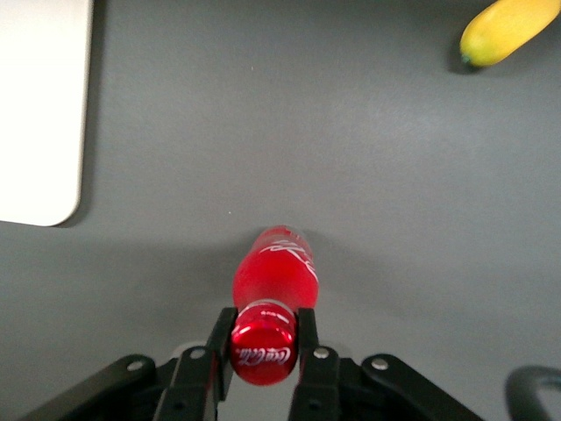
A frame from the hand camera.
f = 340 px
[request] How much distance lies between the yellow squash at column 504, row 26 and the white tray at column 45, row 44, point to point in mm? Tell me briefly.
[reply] Roughly 420 millimeters.
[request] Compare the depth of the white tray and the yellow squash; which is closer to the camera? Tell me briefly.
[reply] The yellow squash is the nearer one.
